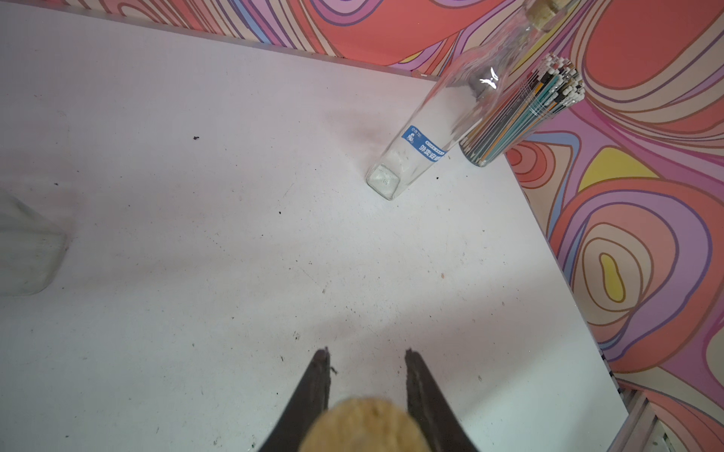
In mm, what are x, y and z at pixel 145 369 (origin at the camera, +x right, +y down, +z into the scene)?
(-180, 114, 208)

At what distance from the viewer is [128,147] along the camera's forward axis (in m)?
0.261

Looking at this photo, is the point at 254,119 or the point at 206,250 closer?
the point at 206,250

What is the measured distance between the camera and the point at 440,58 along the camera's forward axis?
0.571 m

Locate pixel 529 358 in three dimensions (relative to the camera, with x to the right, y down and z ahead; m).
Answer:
(0.260, 0.201, 0.397)

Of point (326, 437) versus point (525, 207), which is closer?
point (326, 437)

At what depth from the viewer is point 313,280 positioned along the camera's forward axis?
0.964 feet

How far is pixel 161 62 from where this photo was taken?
310mm

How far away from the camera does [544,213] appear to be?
0.606 meters

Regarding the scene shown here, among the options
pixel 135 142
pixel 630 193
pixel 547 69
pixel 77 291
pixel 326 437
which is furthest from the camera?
pixel 630 193

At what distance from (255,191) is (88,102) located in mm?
179

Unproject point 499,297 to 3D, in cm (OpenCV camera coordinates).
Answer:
(22.4, 11.6, 41.7)

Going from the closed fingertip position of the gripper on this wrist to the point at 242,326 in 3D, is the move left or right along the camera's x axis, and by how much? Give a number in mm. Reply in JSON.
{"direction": "left", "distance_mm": 119}

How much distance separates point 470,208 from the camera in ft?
1.530

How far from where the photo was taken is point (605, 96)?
0.489m

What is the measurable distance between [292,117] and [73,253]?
268mm

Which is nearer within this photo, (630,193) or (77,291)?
(77,291)

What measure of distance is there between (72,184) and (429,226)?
0.413 meters

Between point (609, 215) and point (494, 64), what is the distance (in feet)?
1.581

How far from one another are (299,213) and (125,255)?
16.7 centimetres

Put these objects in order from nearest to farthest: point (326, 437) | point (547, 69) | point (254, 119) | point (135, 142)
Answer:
point (326, 437), point (135, 142), point (254, 119), point (547, 69)

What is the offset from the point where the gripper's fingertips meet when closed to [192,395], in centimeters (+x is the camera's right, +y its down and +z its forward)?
(-14.5, 8.8, 11.9)

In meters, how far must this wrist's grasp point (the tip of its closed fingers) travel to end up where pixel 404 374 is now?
0.243

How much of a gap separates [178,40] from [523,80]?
20.20 inches

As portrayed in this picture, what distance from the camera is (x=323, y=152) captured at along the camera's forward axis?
1.208 ft

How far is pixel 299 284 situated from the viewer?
28.6 cm

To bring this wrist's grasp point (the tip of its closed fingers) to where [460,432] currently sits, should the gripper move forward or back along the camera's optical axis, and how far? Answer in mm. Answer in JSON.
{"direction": "back", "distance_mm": 35}
